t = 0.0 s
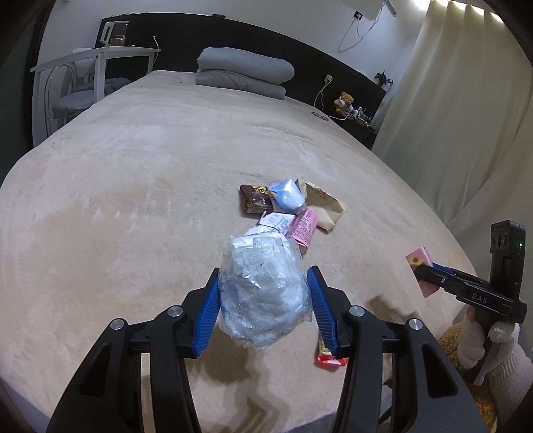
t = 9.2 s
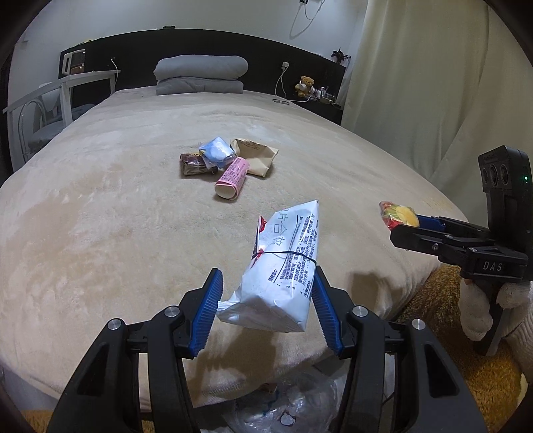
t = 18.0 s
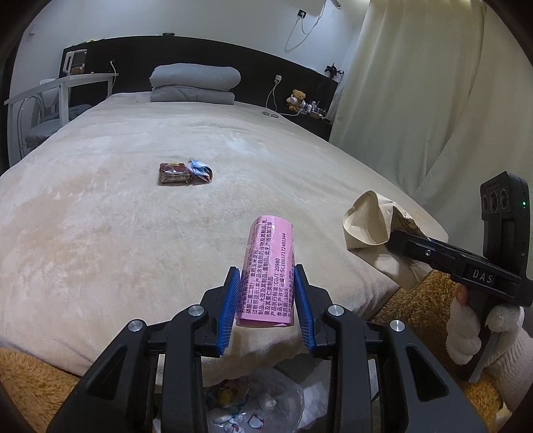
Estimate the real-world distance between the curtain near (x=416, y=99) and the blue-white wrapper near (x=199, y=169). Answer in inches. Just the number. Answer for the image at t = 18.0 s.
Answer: 64.7
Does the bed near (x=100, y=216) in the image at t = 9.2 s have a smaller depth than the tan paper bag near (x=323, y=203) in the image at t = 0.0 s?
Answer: yes
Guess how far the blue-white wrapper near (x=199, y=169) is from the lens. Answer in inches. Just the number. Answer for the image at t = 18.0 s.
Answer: 13.3
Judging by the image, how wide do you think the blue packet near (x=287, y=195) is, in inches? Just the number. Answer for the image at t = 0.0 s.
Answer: 1.8
